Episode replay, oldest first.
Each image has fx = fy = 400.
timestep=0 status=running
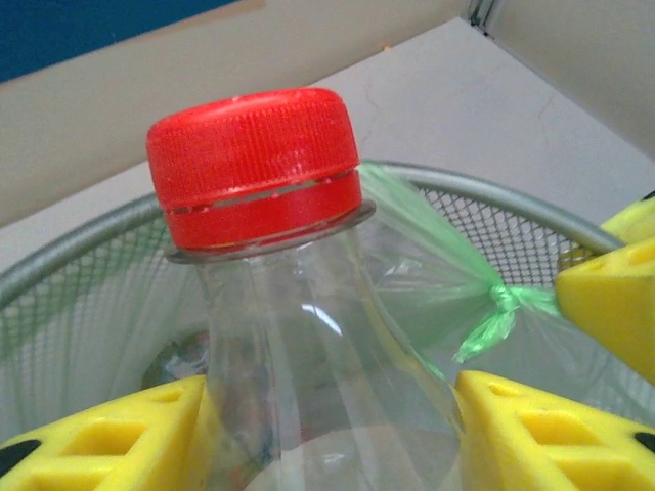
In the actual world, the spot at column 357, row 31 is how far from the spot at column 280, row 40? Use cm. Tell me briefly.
Best guess: 12.8 cm.
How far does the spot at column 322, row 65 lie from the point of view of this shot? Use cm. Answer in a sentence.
It's 56.0 cm away.
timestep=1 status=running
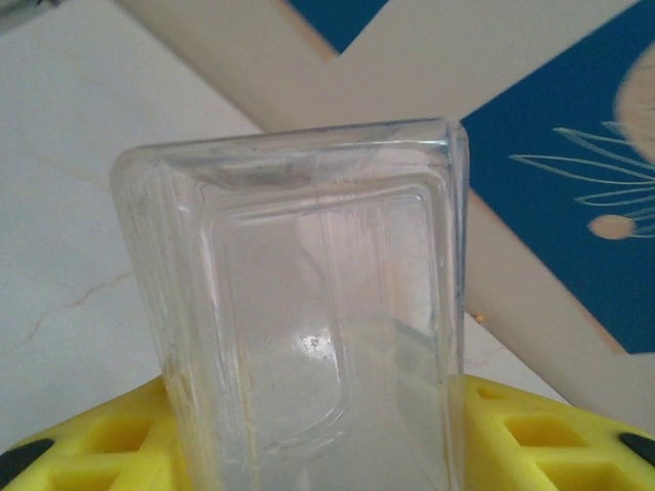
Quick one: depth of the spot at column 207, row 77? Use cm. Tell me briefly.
Maybe 46.4 cm.
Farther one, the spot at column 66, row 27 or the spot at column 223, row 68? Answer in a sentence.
It's the spot at column 223, row 68.
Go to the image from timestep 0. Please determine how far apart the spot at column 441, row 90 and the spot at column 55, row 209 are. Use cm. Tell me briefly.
~50.1 cm
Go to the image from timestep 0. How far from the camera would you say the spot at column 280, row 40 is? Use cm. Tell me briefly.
Looks like 48.3 cm.
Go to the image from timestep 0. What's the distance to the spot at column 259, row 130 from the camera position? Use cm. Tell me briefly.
6.6 cm.
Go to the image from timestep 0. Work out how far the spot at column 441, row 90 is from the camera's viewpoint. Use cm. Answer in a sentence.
Its depth is about 55.6 cm.
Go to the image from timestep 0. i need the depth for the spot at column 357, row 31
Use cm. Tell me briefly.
Roughly 55.1 cm.
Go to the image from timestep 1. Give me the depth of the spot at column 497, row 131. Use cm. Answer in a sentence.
Its depth is about 37.9 cm.
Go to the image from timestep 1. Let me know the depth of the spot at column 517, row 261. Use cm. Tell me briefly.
49.1 cm from the camera.
